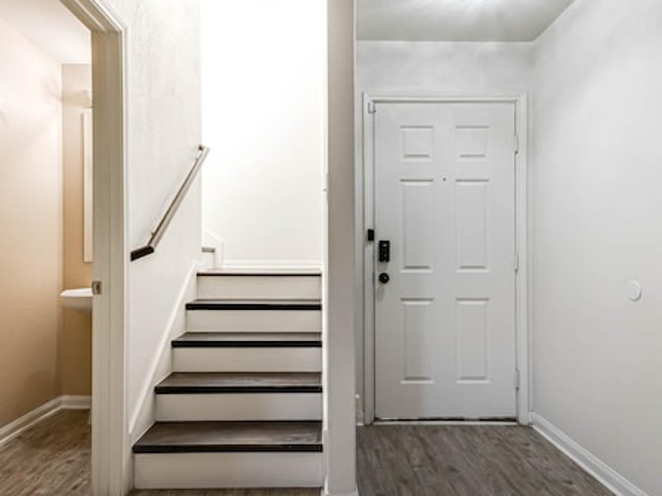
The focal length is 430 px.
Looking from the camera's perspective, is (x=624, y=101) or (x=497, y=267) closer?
(x=624, y=101)

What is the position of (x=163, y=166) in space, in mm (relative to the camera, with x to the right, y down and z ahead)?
(-890, -435, 2292)

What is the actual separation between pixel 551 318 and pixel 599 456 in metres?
0.72

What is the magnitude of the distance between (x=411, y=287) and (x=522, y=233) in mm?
754

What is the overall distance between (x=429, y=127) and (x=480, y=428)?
1836 mm

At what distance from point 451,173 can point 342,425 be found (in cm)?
166

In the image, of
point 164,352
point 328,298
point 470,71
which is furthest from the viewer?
point 470,71

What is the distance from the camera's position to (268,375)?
2244 millimetres

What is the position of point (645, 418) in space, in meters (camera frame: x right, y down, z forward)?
(1.27, 0.69, 1.77)

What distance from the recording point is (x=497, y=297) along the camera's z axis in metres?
2.68

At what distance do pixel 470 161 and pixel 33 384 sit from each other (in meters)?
2.98

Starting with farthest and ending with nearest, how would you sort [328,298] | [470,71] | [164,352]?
[470,71], [164,352], [328,298]

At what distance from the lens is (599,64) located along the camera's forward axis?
80.4 inches

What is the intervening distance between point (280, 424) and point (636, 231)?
5.85ft

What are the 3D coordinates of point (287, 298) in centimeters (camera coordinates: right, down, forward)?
(-28, 32, 276)

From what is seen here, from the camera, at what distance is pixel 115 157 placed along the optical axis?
1.78 metres

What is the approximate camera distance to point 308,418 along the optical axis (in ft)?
6.89

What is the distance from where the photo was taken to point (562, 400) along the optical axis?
92.6 inches

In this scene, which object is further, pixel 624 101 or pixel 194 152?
pixel 194 152

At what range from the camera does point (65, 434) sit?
2.44 meters

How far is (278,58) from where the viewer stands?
349 centimetres

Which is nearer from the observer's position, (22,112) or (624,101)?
(624,101)

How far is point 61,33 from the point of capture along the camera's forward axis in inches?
98.3
